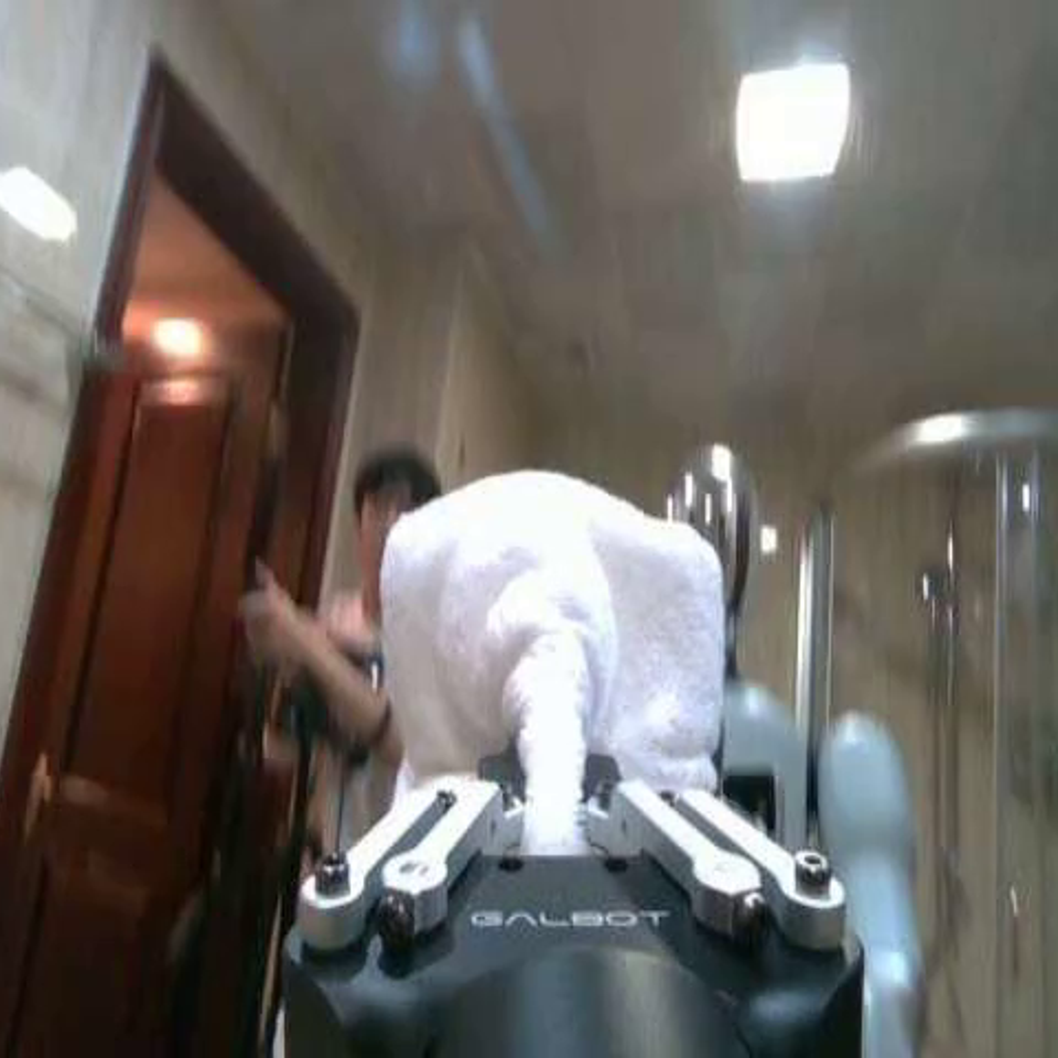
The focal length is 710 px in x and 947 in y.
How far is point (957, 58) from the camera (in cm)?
140.5
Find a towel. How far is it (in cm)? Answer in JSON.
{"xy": [552, 631], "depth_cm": 18.5}
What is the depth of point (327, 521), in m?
1.916
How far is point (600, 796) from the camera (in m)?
0.163
